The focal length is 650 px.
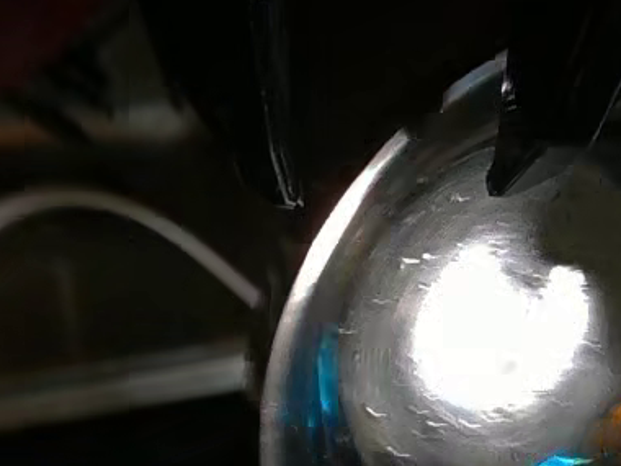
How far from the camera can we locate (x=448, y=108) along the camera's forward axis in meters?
0.103

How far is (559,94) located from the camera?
0.271 ft

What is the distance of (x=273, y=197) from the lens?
98 millimetres

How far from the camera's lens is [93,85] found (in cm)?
44.1

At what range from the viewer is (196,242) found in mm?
403

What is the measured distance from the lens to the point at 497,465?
15.2cm

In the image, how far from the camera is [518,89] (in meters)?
0.092

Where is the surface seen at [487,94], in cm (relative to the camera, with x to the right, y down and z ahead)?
(2.8, -2.2, 10.5)

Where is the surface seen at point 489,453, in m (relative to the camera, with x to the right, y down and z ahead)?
(0.043, 0.054, 0.152)

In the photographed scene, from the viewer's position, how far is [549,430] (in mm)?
155

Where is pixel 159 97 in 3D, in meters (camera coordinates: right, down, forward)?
(-0.106, -0.094, 0.464)

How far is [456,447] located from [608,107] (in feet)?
0.314

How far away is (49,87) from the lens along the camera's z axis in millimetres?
429

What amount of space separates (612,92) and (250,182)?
50mm
